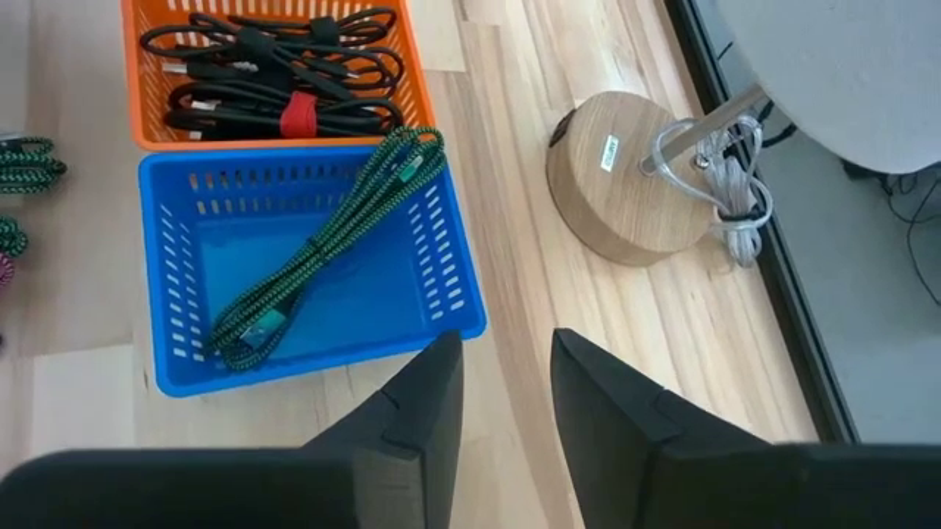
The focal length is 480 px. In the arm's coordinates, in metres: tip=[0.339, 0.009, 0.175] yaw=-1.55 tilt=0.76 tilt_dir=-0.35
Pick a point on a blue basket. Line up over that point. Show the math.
Blue basket: pixel (458, 296)
Going straight down, the gripper lands at: (377, 402)
Gap right in the picture ≈ 0.034 m
Gap up in the picture ≈ 0.056 m
Picture right, in the arm's axes = (cos(yaw), sin(yaw)) = (cos(-1.55), sin(-1.55)) = (0.021, -1.000)
Picture up, in the arm's axes = (-sin(yaw), cos(yaw)) = (1.000, 0.021)
Move = gap right · picture right + gap up · picture up = 0.034 · (0.021, -1.000) + 0.056 · (1.000, 0.021) = (0.057, -0.033) m
Target = tip + move = (0.339, 0.009) + (0.057, -0.033) = (0.396, -0.024) m
Distance to move = √(0.057² + (-0.033)²) = 0.066 m
Lined up to begin with (within 0.02 m)? 0.066 ≥ 0.02, so no
